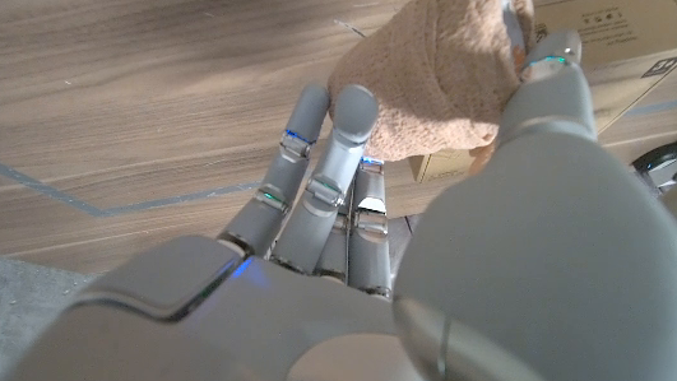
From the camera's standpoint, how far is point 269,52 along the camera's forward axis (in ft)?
0.793

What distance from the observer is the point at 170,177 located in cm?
36.9

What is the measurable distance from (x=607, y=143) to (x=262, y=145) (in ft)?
1.858

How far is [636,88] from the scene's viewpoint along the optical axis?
24.0 centimetres

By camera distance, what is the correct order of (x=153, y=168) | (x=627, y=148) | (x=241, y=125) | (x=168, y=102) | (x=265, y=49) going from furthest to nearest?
(x=627, y=148)
(x=153, y=168)
(x=241, y=125)
(x=168, y=102)
(x=265, y=49)

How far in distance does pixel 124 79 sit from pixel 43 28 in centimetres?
4.9

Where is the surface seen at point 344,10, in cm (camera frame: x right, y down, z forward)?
(0.5, -12.4, 22.1)

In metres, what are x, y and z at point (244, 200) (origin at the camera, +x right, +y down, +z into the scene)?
(-0.147, 0.016, 0.450)

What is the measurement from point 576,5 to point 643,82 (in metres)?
0.083

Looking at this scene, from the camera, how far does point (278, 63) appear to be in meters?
0.251

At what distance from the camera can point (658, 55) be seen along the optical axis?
0.690 feet

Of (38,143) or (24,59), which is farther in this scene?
(38,143)

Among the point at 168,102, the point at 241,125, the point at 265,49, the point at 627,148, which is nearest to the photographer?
the point at 265,49

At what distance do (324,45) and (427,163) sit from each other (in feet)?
0.474

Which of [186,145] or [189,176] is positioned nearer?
[186,145]

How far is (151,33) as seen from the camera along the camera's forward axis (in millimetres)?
215

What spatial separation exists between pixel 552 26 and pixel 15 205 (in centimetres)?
60.2

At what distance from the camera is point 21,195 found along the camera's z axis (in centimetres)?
35.1

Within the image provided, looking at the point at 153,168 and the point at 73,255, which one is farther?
the point at 73,255

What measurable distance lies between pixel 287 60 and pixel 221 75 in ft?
0.192

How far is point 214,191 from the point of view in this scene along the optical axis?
41.6 centimetres

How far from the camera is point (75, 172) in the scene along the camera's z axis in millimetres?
331

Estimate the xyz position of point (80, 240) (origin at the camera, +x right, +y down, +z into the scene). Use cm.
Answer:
(-42.0, 7.7, 47.5)
